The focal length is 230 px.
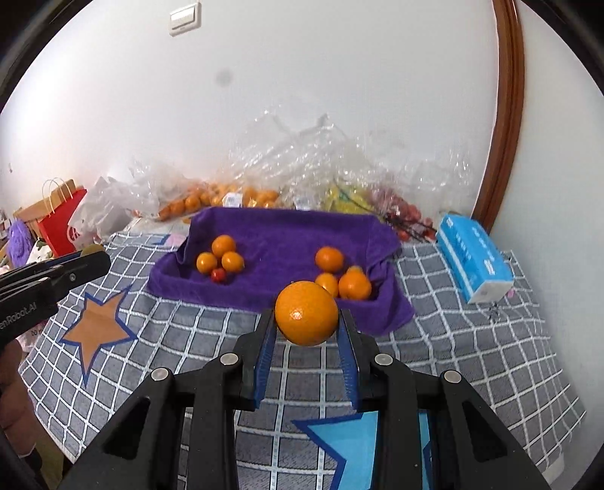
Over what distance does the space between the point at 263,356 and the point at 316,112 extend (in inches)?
20.14

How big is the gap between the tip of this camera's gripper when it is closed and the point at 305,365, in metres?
0.143

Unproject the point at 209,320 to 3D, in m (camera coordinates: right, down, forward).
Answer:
(-0.129, 0.085, 0.285)

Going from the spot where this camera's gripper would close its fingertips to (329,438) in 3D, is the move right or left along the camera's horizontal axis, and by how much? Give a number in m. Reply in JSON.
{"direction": "right", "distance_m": 0.021}

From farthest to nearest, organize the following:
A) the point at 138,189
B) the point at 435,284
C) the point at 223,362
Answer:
the point at 138,189 → the point at 435,284 → the point at 223,362

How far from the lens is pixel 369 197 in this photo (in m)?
0.421

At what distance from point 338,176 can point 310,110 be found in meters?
0.177

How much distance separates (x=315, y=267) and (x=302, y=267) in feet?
0.063

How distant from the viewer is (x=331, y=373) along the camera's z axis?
23.3cm

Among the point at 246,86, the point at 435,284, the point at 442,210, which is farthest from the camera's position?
the point at 442,210

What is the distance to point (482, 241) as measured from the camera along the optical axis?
0.306 m

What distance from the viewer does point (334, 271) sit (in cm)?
34.1

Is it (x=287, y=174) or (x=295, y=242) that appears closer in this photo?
(x=295, y=242)

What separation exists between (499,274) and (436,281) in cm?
10.8

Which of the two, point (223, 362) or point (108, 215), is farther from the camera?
point (108, 215)

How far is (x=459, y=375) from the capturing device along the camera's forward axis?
0.062 m

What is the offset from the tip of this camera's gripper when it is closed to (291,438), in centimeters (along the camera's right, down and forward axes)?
(-1.5, 13.6, 4.2)

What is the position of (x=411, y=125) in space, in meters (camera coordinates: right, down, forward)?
(0.242, -0.303, 0.434)

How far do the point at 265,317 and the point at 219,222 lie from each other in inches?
14.90

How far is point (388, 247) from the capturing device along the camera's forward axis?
14.10 inches

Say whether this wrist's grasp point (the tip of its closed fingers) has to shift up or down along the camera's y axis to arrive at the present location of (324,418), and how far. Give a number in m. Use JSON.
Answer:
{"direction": "down", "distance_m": 0.125}

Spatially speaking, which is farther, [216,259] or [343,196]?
[343,196]

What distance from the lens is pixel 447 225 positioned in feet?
1.158

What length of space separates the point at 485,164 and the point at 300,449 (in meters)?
0.712

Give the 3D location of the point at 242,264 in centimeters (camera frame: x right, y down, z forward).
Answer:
(-9.6, 1.1, 34.4)

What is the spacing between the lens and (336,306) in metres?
0.114

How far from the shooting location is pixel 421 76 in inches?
13.94
